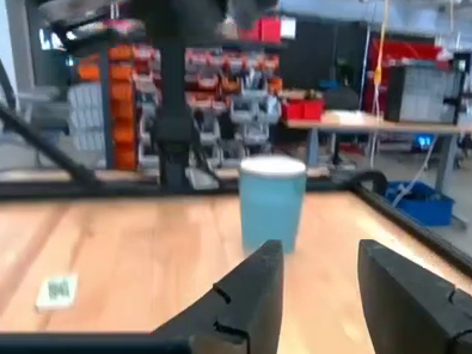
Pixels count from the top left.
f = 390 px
From the jaws, how far left or right is the mug at (273, 201) in inches?
left 0.9 inches
Give me the range from the camera to the mug at (273, 201). (in inches)
19.4 inches
